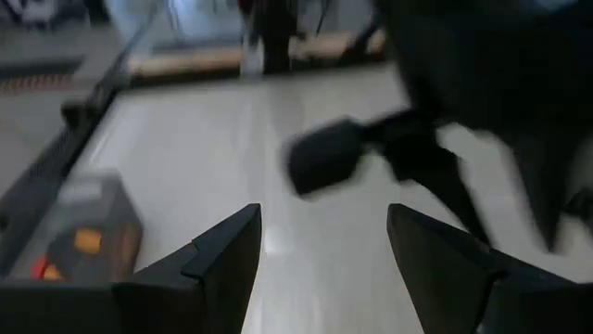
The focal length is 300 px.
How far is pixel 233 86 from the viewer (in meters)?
0.648

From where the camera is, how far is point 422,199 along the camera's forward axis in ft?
1.331

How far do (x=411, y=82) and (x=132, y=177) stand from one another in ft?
1.536

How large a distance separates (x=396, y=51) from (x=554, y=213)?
0.110 m

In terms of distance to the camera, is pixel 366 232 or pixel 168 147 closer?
pixel 366 232

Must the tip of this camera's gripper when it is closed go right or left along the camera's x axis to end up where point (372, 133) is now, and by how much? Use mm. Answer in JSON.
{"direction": "right", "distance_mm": 28}

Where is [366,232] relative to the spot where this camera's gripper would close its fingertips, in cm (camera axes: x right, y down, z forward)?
(7.5, 5.9, 26.8)

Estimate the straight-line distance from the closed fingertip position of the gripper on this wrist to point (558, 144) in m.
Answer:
0.108

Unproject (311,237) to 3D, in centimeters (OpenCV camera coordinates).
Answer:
(1.6, 8.5, 37.8)

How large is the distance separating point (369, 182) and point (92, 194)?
1.222ft

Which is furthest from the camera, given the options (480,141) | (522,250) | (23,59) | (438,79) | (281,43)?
(23,59)

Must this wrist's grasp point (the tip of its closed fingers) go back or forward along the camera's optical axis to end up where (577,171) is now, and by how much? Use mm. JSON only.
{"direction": "forward", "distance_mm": 20}

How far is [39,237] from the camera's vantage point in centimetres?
38.9

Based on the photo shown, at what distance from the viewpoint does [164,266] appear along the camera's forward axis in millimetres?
65

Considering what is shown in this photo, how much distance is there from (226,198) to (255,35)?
1.161 feet

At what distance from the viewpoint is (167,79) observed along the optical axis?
673mm

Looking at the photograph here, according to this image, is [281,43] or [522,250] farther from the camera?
[281,43]

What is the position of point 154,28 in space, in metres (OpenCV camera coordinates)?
(-1.635, -1.600, 3.365)

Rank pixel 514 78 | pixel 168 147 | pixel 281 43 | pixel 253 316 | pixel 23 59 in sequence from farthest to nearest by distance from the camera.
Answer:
pixel 23 59 → pixel 281 43 → pixel 168 147 → pixel 253 316 → pixel 514 78

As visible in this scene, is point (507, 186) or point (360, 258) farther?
point (507, 186)

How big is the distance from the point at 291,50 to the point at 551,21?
640mm

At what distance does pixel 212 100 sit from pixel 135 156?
7.40 inches

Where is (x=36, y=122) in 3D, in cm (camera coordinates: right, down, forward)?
(-201.9, -36.2, 228.6)

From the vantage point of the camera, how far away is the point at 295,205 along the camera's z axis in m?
0.415

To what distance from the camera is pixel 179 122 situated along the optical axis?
0.573 metres

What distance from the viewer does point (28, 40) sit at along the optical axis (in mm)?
3440

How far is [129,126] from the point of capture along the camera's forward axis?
57.5 centimetres
